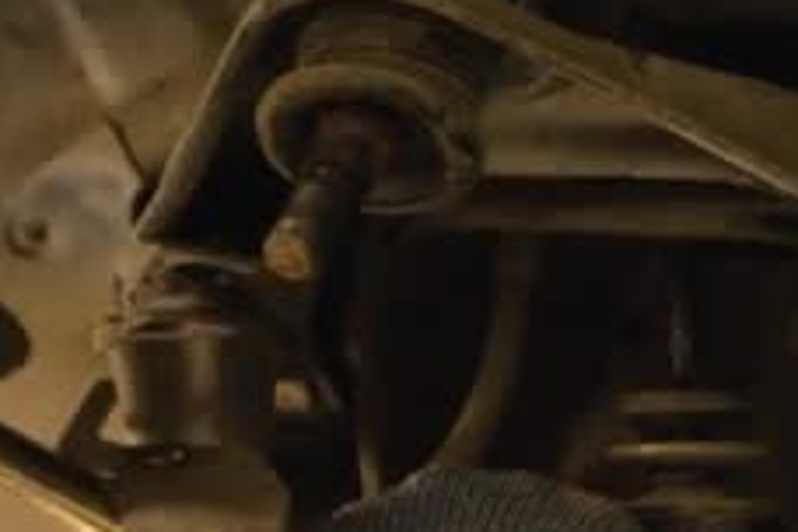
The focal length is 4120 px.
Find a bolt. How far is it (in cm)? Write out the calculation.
Pixel: (327, 194)
Endpoints: (285, 278), (365, 110)
Span in pixels = √((365 - 285)² + (278 - 110)²) = 186 px
Physical span ≈ 5.2 cm
Depth = focal length · physical span / span in pixels = 4120 · 5.2 / 186 = 115.2 cm
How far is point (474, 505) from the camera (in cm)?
121.0
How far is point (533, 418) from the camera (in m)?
1.410
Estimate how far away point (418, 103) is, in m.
1.159
